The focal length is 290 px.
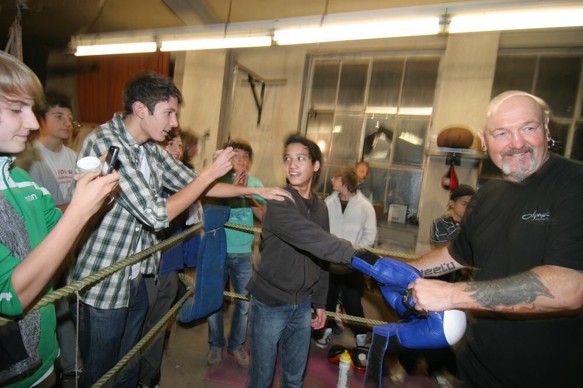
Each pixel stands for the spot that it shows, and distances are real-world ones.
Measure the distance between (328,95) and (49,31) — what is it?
6435 mm

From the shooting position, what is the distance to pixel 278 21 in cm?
335

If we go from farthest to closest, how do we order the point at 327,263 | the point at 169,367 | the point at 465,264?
the point at 169,367
the point at 327,263
the point at 465,264

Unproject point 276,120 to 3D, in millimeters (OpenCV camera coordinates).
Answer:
(-286, -1417, 5648)

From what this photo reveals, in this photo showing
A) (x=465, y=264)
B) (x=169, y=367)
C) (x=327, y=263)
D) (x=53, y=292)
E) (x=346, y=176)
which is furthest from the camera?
(x=346, y=176)

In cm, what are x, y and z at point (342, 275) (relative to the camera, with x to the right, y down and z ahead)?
(61, 98, 350)

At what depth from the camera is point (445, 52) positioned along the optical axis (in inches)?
186

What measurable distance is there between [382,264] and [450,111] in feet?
13.7

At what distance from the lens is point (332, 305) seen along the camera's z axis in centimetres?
362

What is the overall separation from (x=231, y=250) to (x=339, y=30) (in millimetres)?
2438

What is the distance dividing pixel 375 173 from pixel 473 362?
4.19 m

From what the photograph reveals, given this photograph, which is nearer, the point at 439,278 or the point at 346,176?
the point at 439,278

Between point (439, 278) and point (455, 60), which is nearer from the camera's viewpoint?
point (439, 278)

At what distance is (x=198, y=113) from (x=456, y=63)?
4.55 m

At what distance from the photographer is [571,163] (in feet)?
4.02

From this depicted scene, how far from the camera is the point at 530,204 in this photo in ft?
4.14

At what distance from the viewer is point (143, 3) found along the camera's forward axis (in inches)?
201

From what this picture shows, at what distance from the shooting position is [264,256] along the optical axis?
5.98 ft

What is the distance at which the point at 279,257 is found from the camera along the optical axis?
1.78m

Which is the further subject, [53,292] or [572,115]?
[572,115]

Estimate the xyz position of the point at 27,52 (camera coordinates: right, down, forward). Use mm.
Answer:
(-6590, -3538, 7328)

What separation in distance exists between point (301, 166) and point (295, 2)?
4074 mm

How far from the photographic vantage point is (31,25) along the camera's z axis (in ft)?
20.6
